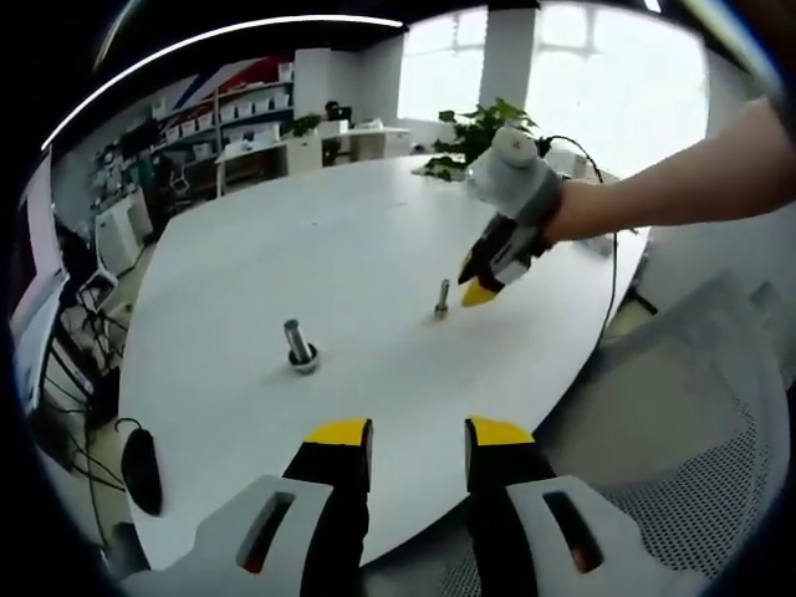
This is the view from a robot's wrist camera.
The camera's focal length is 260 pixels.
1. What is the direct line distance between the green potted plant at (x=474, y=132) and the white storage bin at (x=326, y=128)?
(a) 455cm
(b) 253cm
b
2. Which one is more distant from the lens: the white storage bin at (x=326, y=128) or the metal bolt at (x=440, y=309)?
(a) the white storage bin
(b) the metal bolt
a
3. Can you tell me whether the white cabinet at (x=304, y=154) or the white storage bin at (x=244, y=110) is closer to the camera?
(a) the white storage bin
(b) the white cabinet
b
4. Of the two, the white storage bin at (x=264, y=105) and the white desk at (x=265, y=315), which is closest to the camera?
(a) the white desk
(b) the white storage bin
a
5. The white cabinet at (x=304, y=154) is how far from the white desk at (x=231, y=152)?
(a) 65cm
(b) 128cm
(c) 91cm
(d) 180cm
c
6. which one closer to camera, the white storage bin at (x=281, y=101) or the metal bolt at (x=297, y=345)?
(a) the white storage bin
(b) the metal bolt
b
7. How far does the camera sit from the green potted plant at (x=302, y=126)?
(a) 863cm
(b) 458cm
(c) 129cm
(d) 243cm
d
